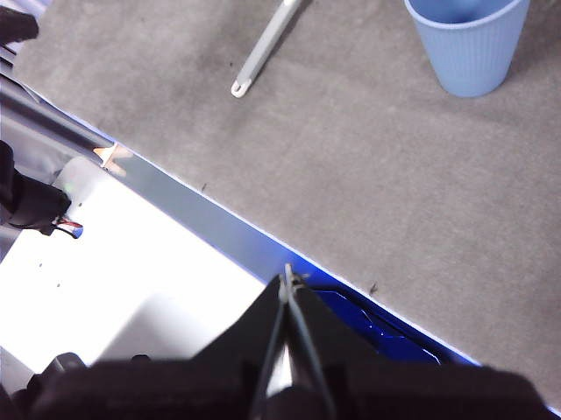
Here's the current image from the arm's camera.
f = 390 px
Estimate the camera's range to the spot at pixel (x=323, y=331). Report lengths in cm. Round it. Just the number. 9
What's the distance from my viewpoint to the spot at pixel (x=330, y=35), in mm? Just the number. 422
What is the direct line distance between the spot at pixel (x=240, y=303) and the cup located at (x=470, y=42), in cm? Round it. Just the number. 29
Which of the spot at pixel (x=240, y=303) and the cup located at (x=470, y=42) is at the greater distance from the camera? spot at pixel (x=240, y=303)
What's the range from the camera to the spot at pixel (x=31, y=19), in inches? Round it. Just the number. 14
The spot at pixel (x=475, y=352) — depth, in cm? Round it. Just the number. 29
